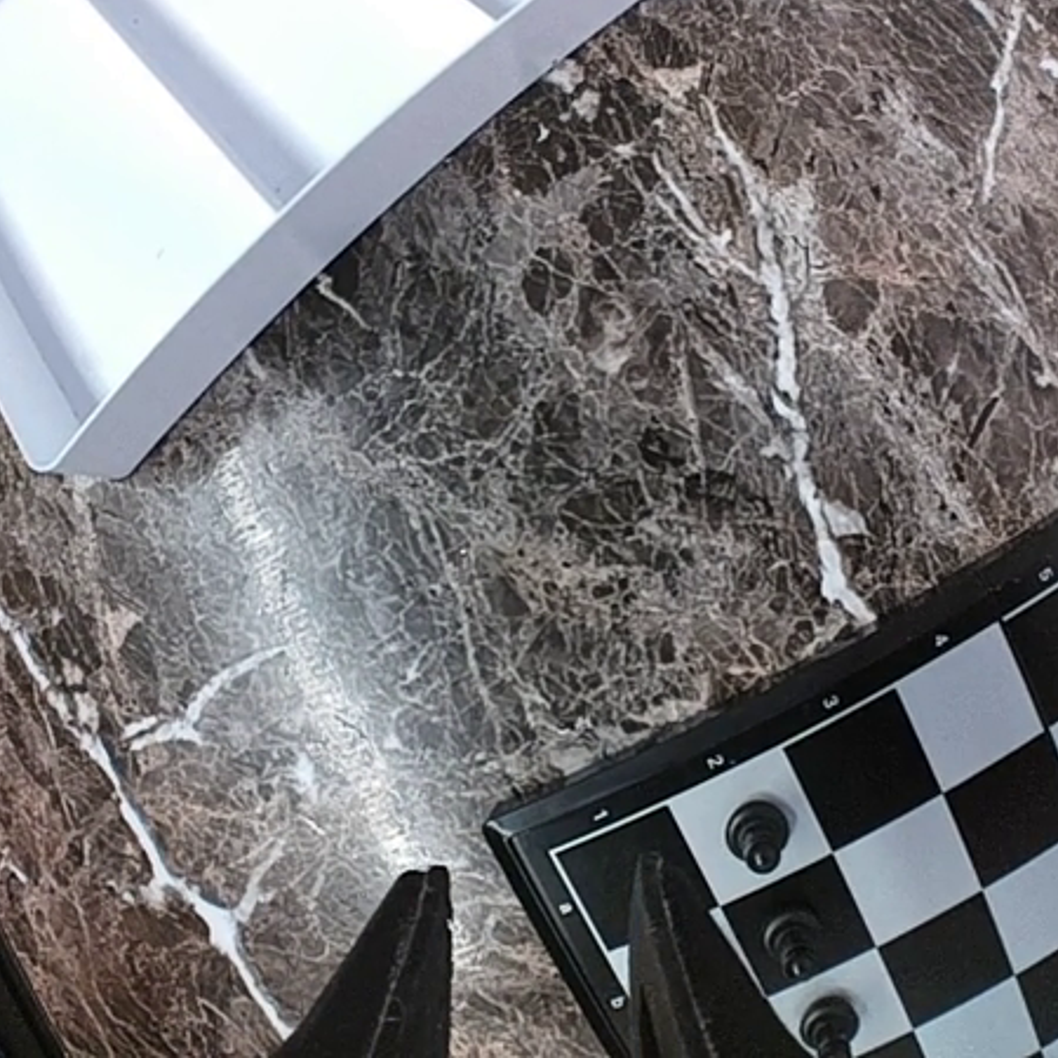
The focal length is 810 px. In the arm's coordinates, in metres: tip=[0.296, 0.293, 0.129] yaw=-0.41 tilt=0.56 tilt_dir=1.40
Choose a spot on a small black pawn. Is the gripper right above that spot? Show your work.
Small black pawn: at (755, 828)
Where the gripper would land: (606, 732)
Offset right in the picture ≈ 0.038 m
Offset up in the picture ≈ -0.020 m
Picture right, in the arm's axes = (cos(yaw), sin(yaw)) = (cos(-0.41), sin(-0.41)) = (0.917, -0.399)
Picture up, in the arm's axes = (-sin(yaw), cos(yaw)) = (0.399, 0.917)
Move = offset right × picture right + offset up × picture up = 0.038 × (0.917, -0.399) + (-0.020) × (0.399, 0.917) = (0.027, -0.034) m
Target = tip + move = (0.296, 0.293) + (0.027, -0.034) = (0.323, 0.259) m
Length of the move = √(0.027² + (-0.034)²) = 0.043 m
Lined up (within 0.02 m)? 0.043 ≥ 0.02, so no
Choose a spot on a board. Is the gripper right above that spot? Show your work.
Board: at (1042, 793)
Where the gripper would land: (606, 732)
Offset right in the picture ≈ 0.116 m
Offset up in the picture ≈ -0.018 m
Picture right, in the arm's axes = (cos(yaw), sin(yaw)) = (cos(-0.41), sin(-0.41)) = (0.917, -0.399)
Picture up, in the arm's axes = (-sin(yaw), cos(yaw)) = (0.399, 0.917)
Move = offset right × picture right + offset up × picture up = 0.116 × (0.917, -0.399) + (-0.018) × (0.399, 0.917) = (0.099, -0.063) m
Target = tip + move = (0.296, 0.293) + (0.099, -0.063) = (0.395, 0.230) m
Length of the move = √(0.099² + (-0.063)²) = 0.117 m
Lined up (within 0.02 m)? 0.117 ≥ 0.02, so no
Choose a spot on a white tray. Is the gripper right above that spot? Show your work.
White tray: at (144, 128)
Where the gripper would land: (606, 732)
Offset right in the picture ≈ -0.162 m
Offset up in the picture ≈ 0.199 m
Picture right, in the arm's axes = (cos(yaw), sin(yaw)) = (cos(-0.41), sin(-0.41)) = (0.917, -0.399)
Picture up, in the arm's axes = (-sin(yaw), cos(yaw)) = (0.399, 0.917)
Move = offset right × picture right + offset up × picture up = -0.162 × (0.917, -0.399) + 0.199 × (0.399, 0.917) = (-0.069, 0.247) m
Target = tip + move = (0.296, 0.293) + (-0.069, 0.247) = (0.227, 0.540) m
Length of the move = √((-0.069)² + 0.247²) = 0.256 m
Lined up (within 0.02 m)? 0.256 ≥ 0.02, so no
